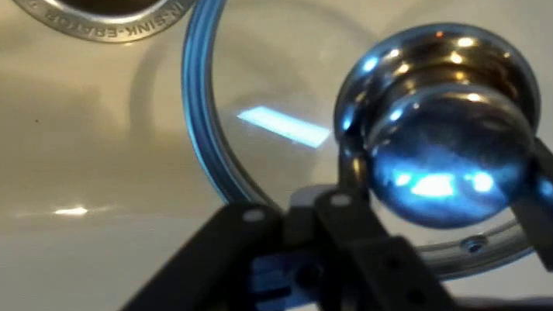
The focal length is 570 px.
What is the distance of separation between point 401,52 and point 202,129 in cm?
7.6

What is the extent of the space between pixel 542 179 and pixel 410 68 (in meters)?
0.045

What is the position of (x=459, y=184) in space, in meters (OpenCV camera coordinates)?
(0.047, 0.007, 0.144)

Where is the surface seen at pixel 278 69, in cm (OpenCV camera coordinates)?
(0.1, -4.9, 31.9)

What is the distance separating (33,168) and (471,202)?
28.7 cm

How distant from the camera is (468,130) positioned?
0.457 ft

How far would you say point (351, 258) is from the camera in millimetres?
98

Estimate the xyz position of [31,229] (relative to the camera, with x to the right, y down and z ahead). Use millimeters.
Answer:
(-147, 44, 365)

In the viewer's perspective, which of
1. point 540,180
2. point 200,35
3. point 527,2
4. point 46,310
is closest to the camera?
point 540,180

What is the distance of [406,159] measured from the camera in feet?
0.472

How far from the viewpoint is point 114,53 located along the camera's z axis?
1.050ft

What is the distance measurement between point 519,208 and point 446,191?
26 millimetres

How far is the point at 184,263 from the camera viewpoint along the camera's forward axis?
106mm

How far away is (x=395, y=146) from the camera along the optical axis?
14.4 cm

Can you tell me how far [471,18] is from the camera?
0.299 meters

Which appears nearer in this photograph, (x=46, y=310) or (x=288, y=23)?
(x=288, y=23)

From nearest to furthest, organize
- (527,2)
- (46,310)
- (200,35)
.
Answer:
(200,35), (527,2), (46,310)

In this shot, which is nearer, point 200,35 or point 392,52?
point 392,52

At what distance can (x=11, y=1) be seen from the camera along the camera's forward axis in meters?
0.306

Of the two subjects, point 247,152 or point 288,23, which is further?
point 247,152

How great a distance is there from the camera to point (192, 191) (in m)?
0.363

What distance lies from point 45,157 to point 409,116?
10.67 inches

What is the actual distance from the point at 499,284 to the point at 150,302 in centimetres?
30.7
